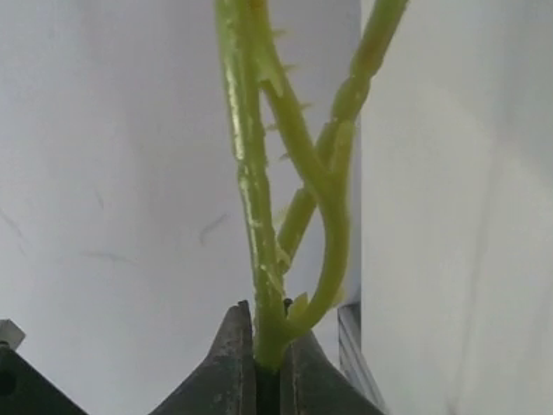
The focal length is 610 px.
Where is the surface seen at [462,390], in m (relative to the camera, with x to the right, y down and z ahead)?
(0.103, 0.101, 0.327)

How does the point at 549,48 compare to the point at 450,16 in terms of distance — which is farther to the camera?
the point at 450,16

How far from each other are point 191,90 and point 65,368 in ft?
0.993

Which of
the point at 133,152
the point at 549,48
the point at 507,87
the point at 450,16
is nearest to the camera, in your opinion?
the point at 549,48

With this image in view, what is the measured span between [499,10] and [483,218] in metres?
0.089

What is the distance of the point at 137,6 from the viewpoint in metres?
0.424

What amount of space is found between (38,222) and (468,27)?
14.62 inches

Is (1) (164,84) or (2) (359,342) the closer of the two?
(1) (164,84)

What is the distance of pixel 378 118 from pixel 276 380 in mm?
315

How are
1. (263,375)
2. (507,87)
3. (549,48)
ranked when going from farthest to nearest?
1. (507,87)
2. (549,48)
3. (263,375)

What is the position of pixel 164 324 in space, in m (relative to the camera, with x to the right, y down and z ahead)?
(-0.108, 0.113, 0.575)

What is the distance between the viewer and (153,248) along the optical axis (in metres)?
0.528

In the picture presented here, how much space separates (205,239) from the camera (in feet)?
1.756

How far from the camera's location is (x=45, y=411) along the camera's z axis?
0.178 meters

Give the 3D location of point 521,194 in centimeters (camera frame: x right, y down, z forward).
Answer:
(9.6, -0.5, 23.8)

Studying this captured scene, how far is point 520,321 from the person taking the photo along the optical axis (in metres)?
0.253

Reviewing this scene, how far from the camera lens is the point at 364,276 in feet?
1.612

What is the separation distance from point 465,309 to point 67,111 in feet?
1.033

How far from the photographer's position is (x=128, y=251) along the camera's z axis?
20.68 inches

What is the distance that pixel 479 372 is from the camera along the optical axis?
30.1cm

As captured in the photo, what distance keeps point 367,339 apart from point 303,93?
216mm

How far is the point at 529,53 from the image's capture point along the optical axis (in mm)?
218

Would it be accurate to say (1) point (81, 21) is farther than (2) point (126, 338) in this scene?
No
